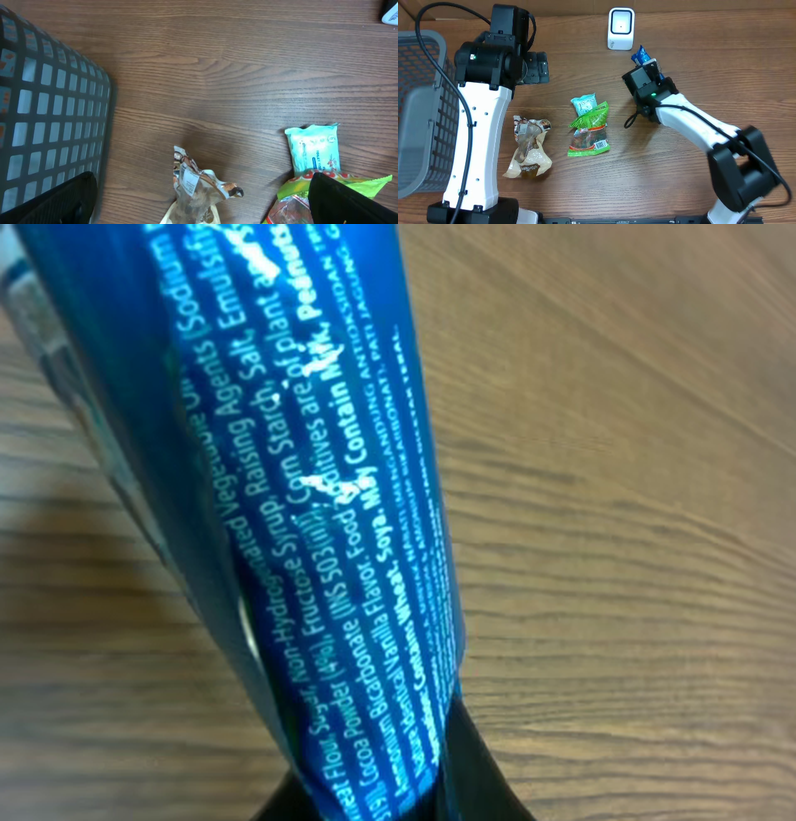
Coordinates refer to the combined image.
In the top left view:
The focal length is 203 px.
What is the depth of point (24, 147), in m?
0.222
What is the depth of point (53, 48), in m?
0.247
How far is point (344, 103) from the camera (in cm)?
35.1
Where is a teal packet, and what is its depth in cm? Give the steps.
Location: (313, 146)
Opposite edges: (291, 151), (337, 146)
Apparent size = sqrt((337 - 291)^2 + (151 - 146)^2) = 46 px
True size: about 7.1 cm
Distance = focal length * true size / apparent size = 203 * 7.1 / 46 = 31.3 cm
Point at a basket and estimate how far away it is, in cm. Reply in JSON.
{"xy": [43, 112], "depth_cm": 24.1}
